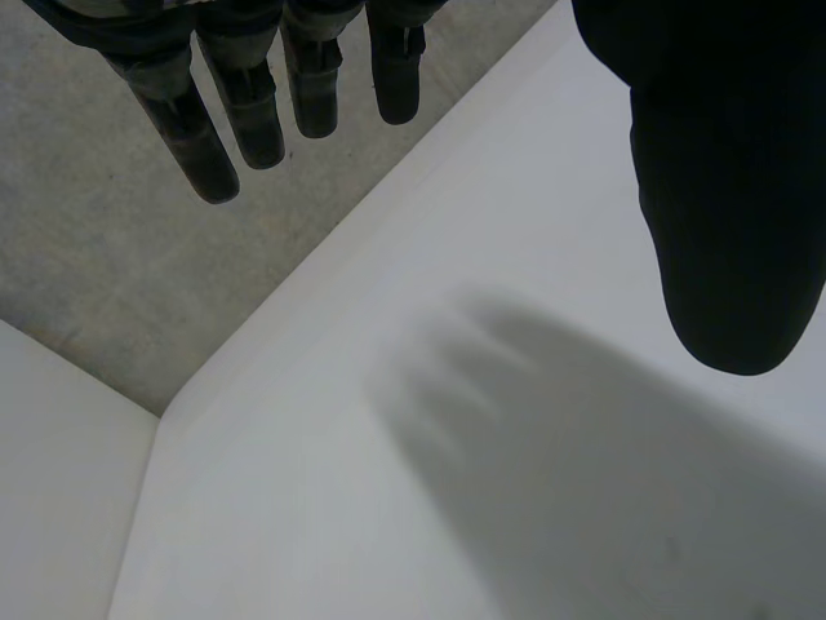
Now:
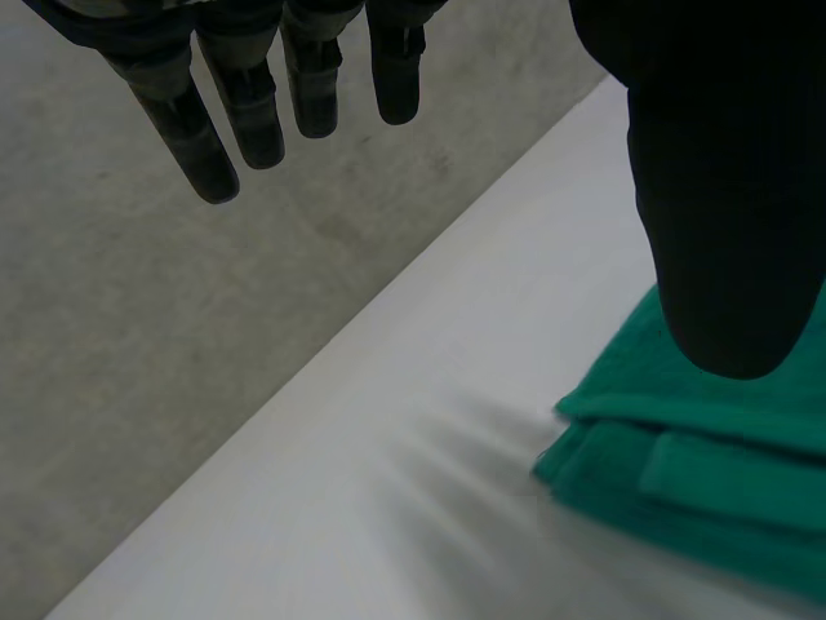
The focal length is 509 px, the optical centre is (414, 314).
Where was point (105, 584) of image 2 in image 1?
[232, 355]
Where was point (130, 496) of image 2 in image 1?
[242, 287]
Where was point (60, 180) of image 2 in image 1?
out of view
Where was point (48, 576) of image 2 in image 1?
[181, 352]
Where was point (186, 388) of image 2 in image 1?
[284, 184]
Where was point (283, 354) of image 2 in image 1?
[375, 153]
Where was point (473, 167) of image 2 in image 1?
out of view
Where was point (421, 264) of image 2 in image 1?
[519, 51]
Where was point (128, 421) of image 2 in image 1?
[233, 216]
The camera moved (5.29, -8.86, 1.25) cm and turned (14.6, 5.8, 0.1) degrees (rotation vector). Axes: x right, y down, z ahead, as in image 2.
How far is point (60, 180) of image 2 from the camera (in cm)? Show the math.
Match in image 1: out of view, so can't triangulate
Depth ~ 54.5 cm
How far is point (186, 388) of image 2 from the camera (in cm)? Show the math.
Match in image 1: (284, 184)
Lens distortion: small
With the camera's turn undone = (284, 184) rotated by (-14.6, -5.8, -0.1) degrees = (232, 315)
Parallax in y = 315 - 388 = -73 px
Pixels from centre = 315 - 314 = 1 px
Depth = (focal length * move down - pixels from centre * move ahead) / parallax = (509 * (-8.86) - 1 * 1.25) / (-73) = (-4509.74 - 1.25) / (-73) = -4510.99 / (-73) = 61.8 cm
